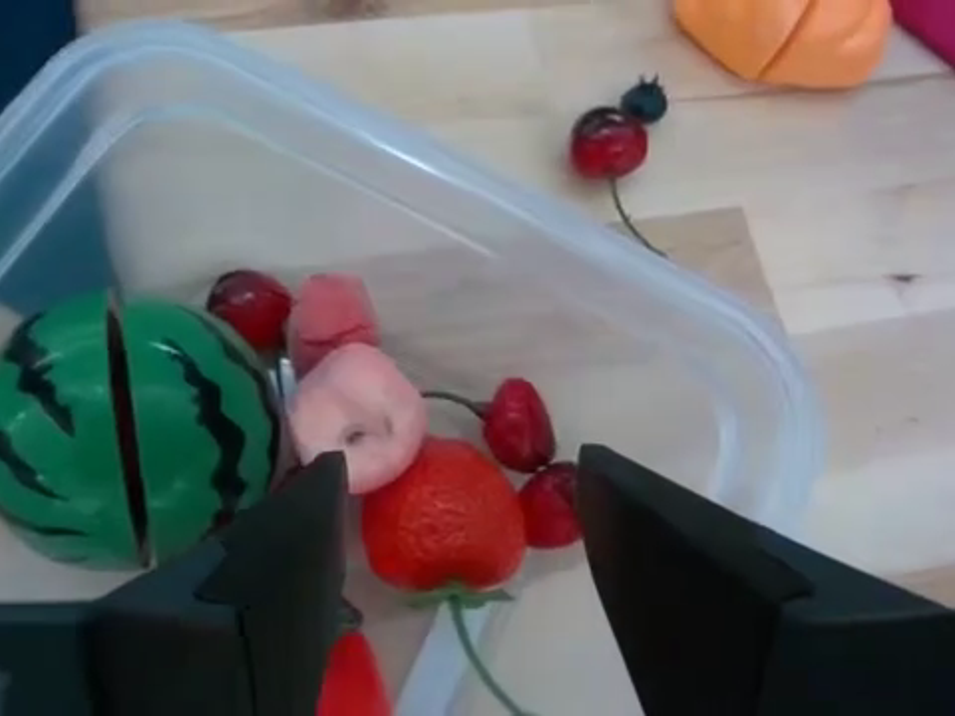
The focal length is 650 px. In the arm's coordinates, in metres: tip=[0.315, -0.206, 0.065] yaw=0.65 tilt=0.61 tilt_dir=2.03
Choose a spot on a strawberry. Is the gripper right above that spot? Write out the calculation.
Strawberry: at (442, 522)
Where the gripper would land: (426, 489)
Gap right in the image ~ 0.003 m
Gap up in the image ~ -0.007 m
Image right, in the arm's axes = (cos(yaw), sin(yaw)) = (cos(0.65), sin(0.65)) = (0.796, 0.605)
Image up, in the arm's axes = (-sin(yaw), cos(yaw)) = (-0.605, 0.796)
Move = gap right * image right + gap up * image up = 0.003 * (0.796, 0.605) + (-0.007) * (-0.605, 0.796) = (0.007, -0.004) m
Goal = tip + move = (0.315, -0.206) + (0.007, -0.004) = (0.322, -0.210) m
Distance to move = sqrt(0.007**2 + (-0.004)**2) = 0.008 m
Lined up (within 0.02 m)? 0.008 < 0.02, so yes
